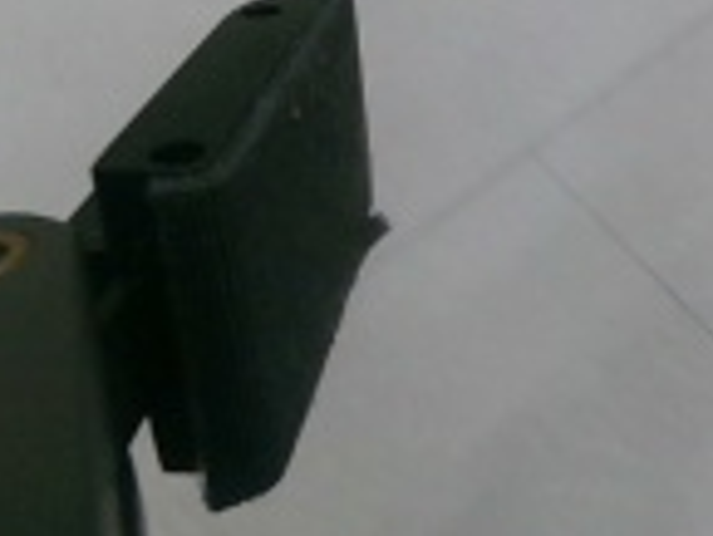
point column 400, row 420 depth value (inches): 6.4
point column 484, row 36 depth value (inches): 7.5
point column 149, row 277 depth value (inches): 3.4
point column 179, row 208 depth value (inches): 3.2
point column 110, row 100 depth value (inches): 7.6
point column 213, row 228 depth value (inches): 3.2
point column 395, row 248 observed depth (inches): 6.9
